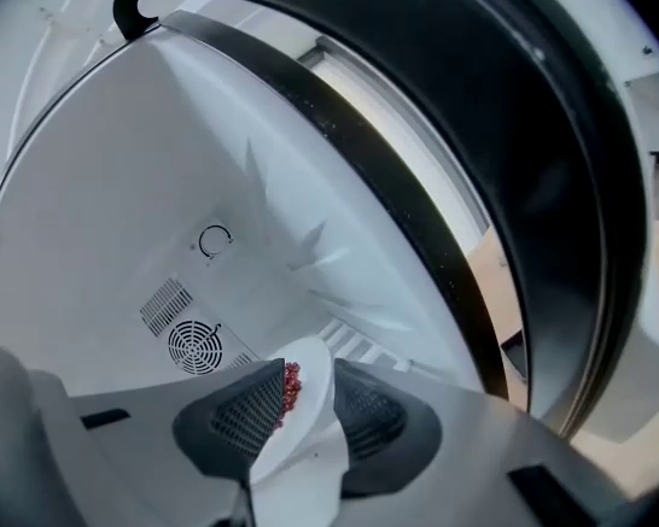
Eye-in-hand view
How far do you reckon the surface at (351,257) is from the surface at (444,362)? 6.0 cm
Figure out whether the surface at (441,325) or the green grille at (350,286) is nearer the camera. There isn't a green grille in this view.
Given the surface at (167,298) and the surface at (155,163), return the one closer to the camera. The surface at (155,163)
